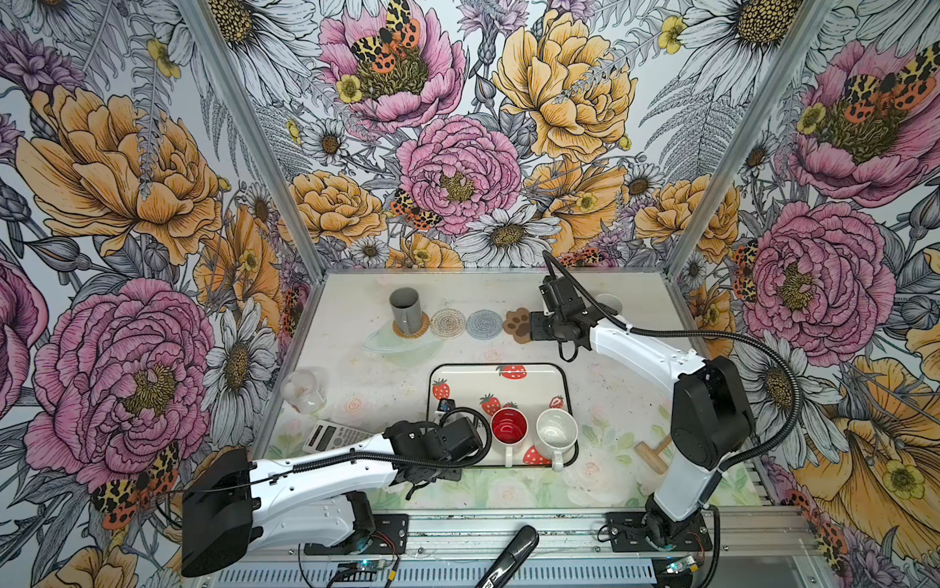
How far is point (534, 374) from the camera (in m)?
0.99
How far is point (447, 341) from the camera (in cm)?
106.5
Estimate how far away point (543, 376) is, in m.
0.99
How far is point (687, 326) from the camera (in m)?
1.13
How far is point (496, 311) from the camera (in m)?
1.14
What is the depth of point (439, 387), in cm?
96.3
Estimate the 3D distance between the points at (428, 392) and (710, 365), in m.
0.64
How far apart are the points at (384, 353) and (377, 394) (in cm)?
12.7
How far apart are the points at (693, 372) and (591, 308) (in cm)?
21.3
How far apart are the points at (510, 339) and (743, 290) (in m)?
0.62
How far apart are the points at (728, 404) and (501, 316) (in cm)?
67.8
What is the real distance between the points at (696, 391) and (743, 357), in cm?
62.9
